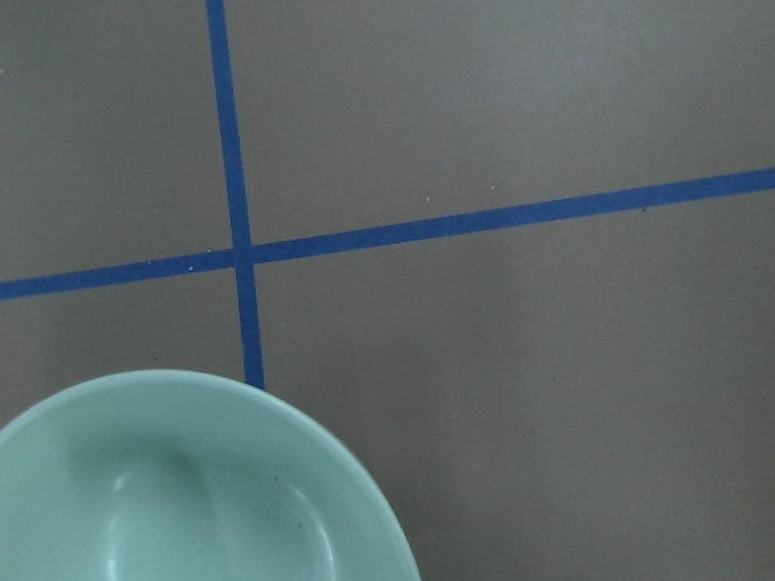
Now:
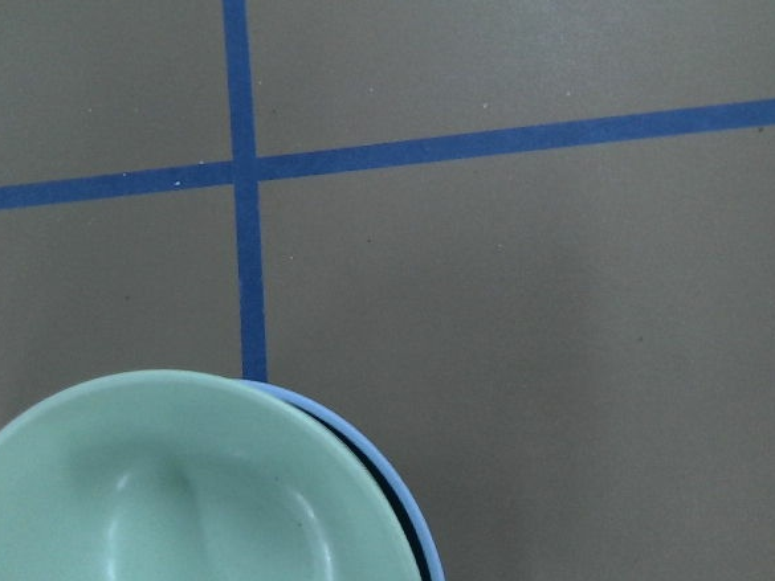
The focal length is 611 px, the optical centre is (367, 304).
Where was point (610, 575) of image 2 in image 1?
[535, 562]
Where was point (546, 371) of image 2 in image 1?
[482, 406]
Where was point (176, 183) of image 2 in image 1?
[190, 268]
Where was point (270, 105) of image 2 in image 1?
[261, 203]
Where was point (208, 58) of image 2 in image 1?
[211, 167]
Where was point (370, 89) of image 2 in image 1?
[338, 188]
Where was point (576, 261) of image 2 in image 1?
[502, 319]
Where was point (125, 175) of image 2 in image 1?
[150, 262]
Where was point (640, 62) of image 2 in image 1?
[547, 160]
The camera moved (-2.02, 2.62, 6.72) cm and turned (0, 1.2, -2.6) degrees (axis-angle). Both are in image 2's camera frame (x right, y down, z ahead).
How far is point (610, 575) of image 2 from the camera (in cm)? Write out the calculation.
Match in image 1: (535, 562)
Lens distortion: small
Corrected for the turn = (535, 562) rotated by (0, -1.2, 2.6) degrees = (510, 568)
Shift in x = 510 - 610 = -100 px
Pixels from centre = 510 - 367 = 143 px
Depth = (focal length * move right - pixels from centre * move ahead) / shift = (611 * (-2.02) - 143 * 6.72) / (-100) = (-1234.22 - 960.96) / (-100) = -2195.18 / (-100) = 22.0 cm
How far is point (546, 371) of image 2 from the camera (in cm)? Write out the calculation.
Match in image 1: (482, 406)
Lens distortion: small
Corrected for the turn = (482, 406) rotated by (0, -1.2, 2.6) degrees = (464, 410)
Shift in x = 464 - 546 = -82 px
Pixels from centre = 464 - 367 = 97 px
Depth = (focal length * move right - pixels from centre * move ahead) / shift = (611 * (-2.02) - 97 * 6.72) / (-82) = (-1234.22 - 651.84) / (-82) = -1886.06 / (-82) = 23.0 cm
